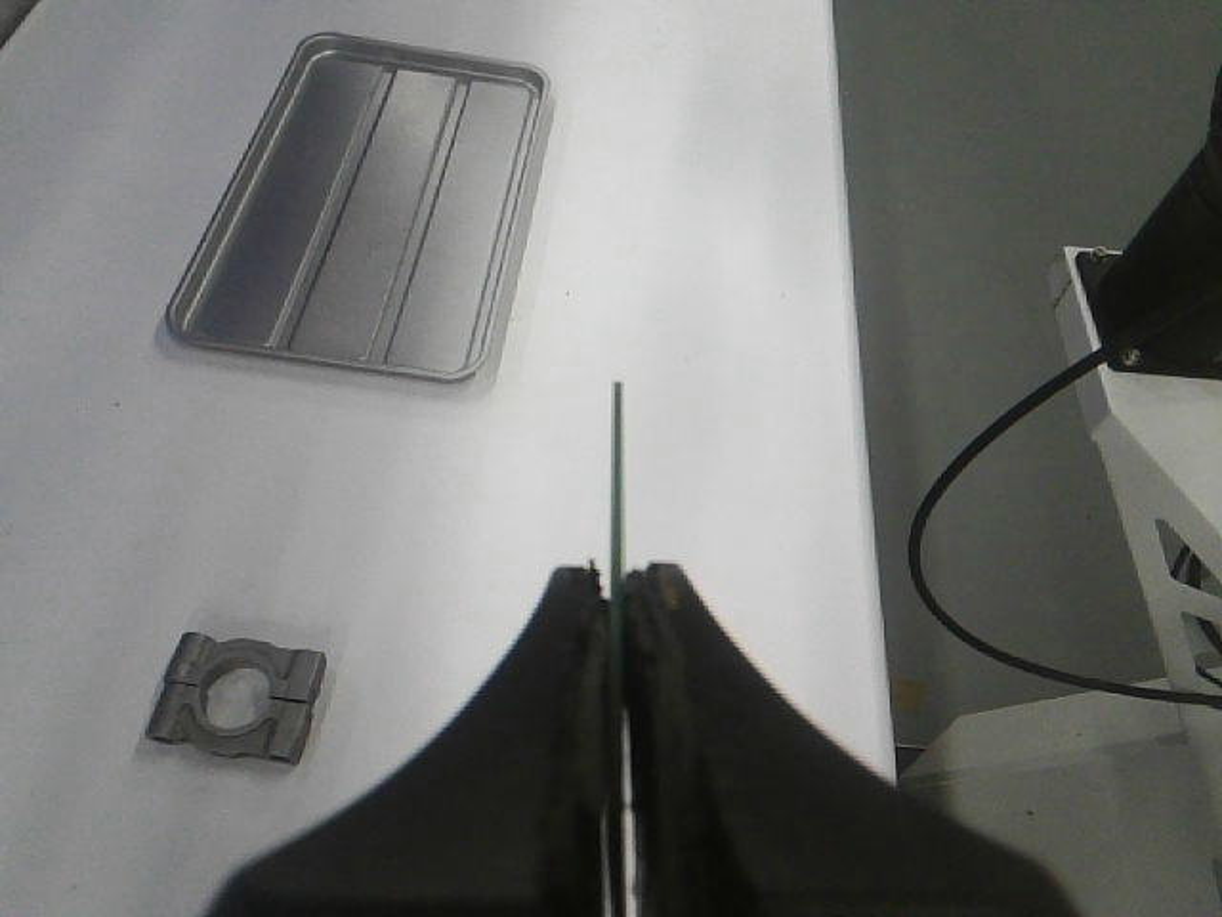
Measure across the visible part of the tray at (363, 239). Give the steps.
Real span ≈ 14.7 cm
Edge pixels: (231, 183), (521, 232)
Span in pixels = √((521 - 231)² + (232 - 183)²) = 294 px
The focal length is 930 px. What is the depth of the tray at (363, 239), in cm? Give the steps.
Depth = focal length · real span / span in pixels = 930 · 14.7 / 294 = 46.5 cm
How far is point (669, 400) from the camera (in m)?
0.440
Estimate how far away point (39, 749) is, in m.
0.327
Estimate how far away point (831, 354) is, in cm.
46.5
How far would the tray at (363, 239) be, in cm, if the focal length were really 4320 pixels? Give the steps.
Depth = focal length · real span / span in pixels = 4320 · 14.7 / 294 = 216.0 cm
